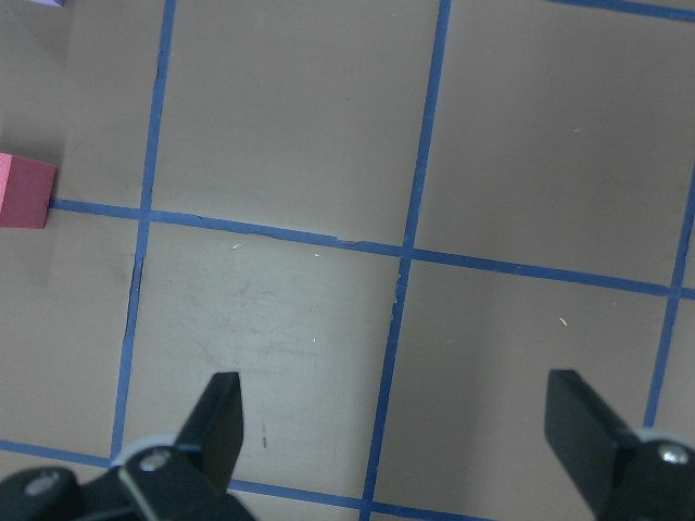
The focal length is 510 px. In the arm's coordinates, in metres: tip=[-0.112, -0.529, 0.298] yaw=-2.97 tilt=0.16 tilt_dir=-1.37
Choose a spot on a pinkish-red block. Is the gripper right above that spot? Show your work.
Pinkish-red block: pixel (25, 178)
Going straight down, the gripper lands at: (378, 288)
Error right in the picture: about -0.295 m
Error up in the picture: about 0.098 m
Picture right, in the arm's axes = (cos(yaw), sin(yaw)) = (cos(-2.97), sin(-2.97)) = (-0.985, -0.171)
Picture up, in the arm's axes = (-sin(yaw), cos(yaw)) = (0.171, -0.985)
Move = error right * picture right + error up * picture up = -0.295 * (-0.985, -0.171) + 0.098 * (0.171, -0.985) = (0.307, -0.046) m
Target = tip + move = (-0.112, -0.529) + (0.307, -0.046) = (0.195, -0.575) m
Distance to move = sqrt(0.307^2 + (-0.046)^2) = 0.310 m
Lined up (within 0.02 m)? 0.310 >= 0.02, so no
